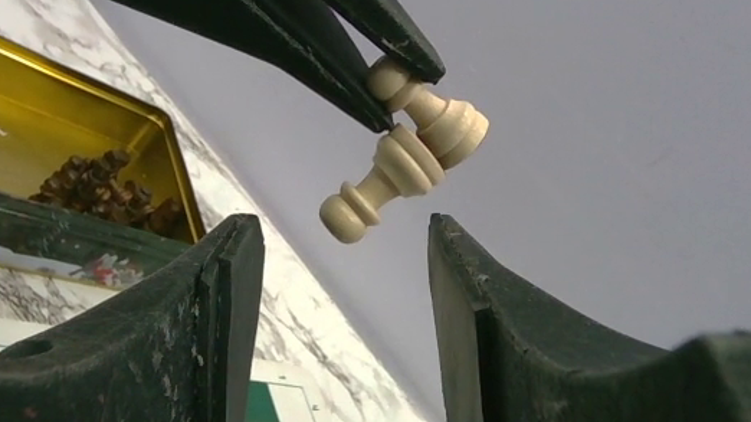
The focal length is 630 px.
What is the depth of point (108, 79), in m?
0.64
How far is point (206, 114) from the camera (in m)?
0.71
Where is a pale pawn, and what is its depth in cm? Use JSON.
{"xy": [404, 172], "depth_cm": 13.2}
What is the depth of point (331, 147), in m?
0.65
